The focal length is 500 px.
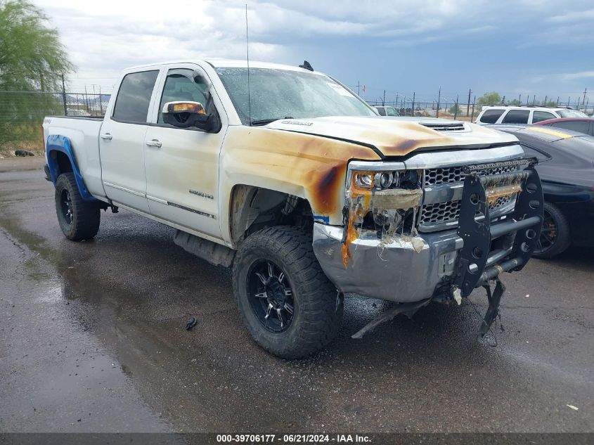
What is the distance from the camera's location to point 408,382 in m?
3.30

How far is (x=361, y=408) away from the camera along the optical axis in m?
3.02

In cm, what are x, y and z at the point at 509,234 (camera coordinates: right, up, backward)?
(153, -9, -361)

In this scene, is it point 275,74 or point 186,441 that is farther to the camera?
point 275,74

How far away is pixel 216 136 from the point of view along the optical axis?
12.8ft

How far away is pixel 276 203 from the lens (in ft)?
12.5

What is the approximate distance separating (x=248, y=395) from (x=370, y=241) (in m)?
1.24

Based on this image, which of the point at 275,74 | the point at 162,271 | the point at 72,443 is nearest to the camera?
the point at 72,443

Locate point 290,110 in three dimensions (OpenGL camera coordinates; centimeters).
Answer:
(-5, 91, -410)

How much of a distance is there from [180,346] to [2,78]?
2015 centimetres

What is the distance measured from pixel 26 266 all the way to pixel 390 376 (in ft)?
14.1

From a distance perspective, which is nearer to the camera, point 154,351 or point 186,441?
point 186,441

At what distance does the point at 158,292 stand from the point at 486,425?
124 inches

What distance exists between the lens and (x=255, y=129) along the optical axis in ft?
11.8

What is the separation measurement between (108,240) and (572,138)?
6049mm

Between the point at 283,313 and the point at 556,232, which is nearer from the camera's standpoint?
the point at 283,313

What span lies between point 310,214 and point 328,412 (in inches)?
53.8

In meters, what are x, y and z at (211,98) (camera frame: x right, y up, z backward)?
(-0.68, 0.99, -4.02)

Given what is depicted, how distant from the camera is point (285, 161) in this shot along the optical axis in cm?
327

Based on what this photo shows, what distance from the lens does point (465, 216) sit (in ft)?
9.86

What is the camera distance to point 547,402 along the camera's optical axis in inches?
121

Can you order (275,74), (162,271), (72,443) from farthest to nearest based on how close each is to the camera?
(162,271)
(275,74)
(72,443)

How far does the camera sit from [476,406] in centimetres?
303
